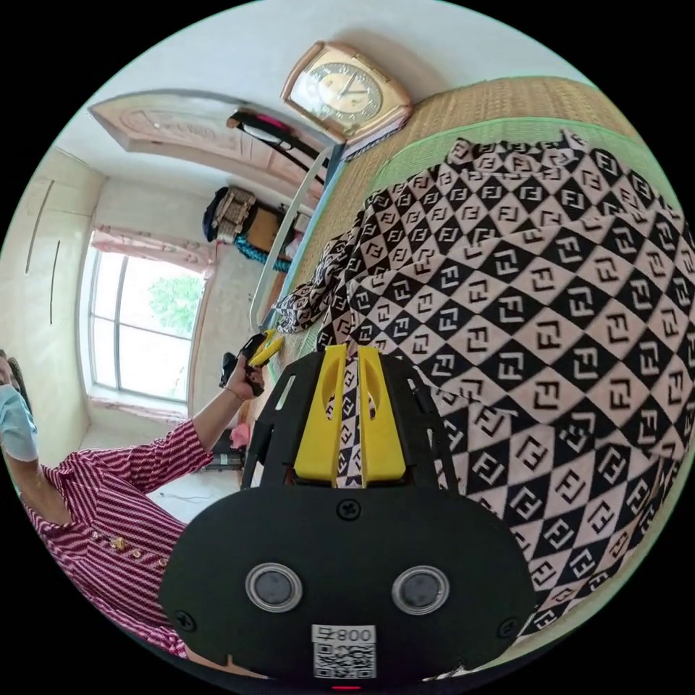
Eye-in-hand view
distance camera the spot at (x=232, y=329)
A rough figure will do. 108 inches
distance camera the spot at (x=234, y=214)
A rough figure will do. 58 inches
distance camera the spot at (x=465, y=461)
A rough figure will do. 6 inches
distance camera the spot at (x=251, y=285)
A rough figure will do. 102 inches
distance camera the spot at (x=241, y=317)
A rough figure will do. 107 inches
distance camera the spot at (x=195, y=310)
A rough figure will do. 98 inches
